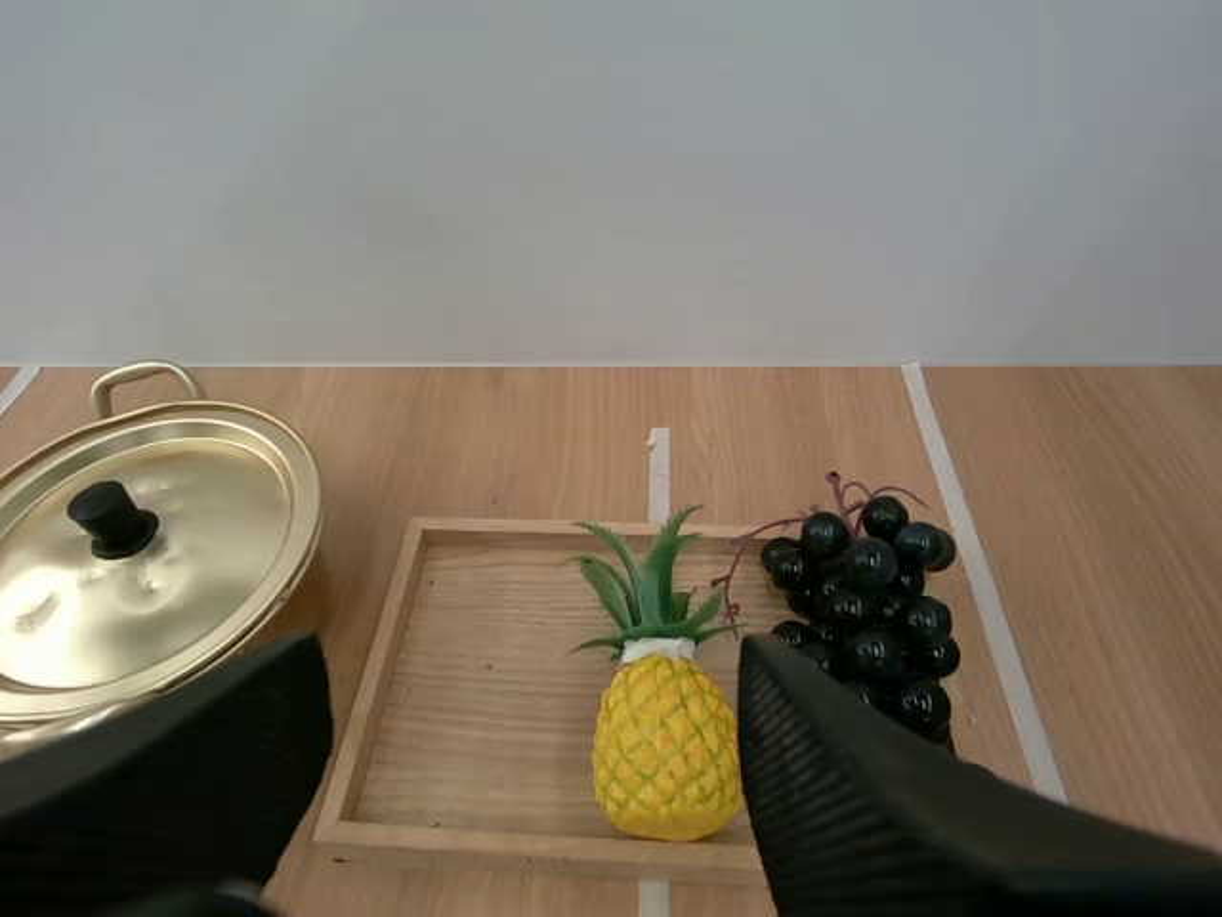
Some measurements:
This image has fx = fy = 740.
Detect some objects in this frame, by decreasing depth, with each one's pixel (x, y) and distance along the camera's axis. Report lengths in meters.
1. wooden tray: [466, 742]; 0.324 m
2. gold metal pot: [142, 551]; 0.316 m
3. black grape bunch: [852, 577]; 0.312 m
4. yellow toy pineapple: [665, 763]; 0.258 m

